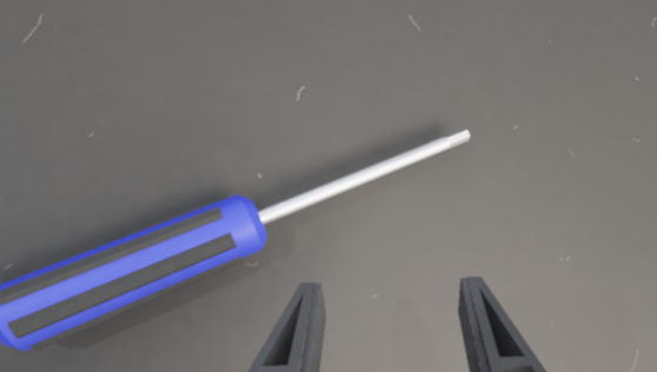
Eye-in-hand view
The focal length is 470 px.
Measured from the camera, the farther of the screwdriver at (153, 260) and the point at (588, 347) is the point at (588, 347).
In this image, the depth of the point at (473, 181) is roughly 0.189 metres.
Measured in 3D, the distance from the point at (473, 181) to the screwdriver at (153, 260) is 0.121 metres.
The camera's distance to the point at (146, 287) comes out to 0.142 metres.
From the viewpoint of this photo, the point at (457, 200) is 0.186 metres away.
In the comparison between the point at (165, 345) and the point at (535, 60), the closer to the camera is the point at (165, 345).
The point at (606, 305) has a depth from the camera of 0.194 metres.
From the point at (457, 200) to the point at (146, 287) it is 0.115 metres.
